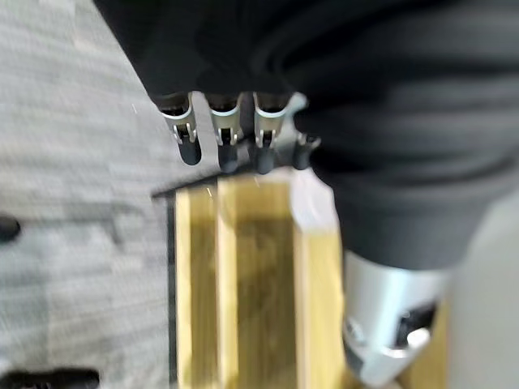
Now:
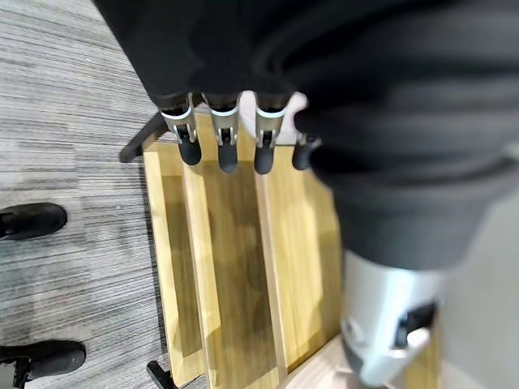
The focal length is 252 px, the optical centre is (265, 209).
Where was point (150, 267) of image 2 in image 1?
[166, 298]
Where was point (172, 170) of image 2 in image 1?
[199, 210]
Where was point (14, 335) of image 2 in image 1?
[34, 359]
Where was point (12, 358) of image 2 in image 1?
[32, 383]
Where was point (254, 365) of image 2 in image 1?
out of view
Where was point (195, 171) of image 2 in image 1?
[230, 223]
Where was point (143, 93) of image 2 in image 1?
[178, 134]
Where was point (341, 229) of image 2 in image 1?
on the gripper
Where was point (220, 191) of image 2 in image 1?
[248, 242]
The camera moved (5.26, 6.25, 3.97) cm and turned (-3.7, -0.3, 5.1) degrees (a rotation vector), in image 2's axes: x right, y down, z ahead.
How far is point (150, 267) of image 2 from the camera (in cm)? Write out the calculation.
Same point in image 1: (166, 298)
Lens distortion: small
Without the rotation = (166, 298) rotated by (3.7, 0.3, -5.1) degrees = (177, 288)
Shift in x = 177 - 150 = 27 px
Pixels from centre = 177 - 265 = -88 px
Depth = (focal length * move right - pixels from centre * move ahead) / shift = (252 * 5.26 - (-88) * 3.97) / 27 = (1325.52 - (-349.36)) / 27 = 1674.88 / 27 = 62.0 cm
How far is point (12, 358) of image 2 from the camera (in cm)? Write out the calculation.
Same point in image 1: (32, 383)
Lens distortion: too large to triangulate
Depth ~ 43.3 cm
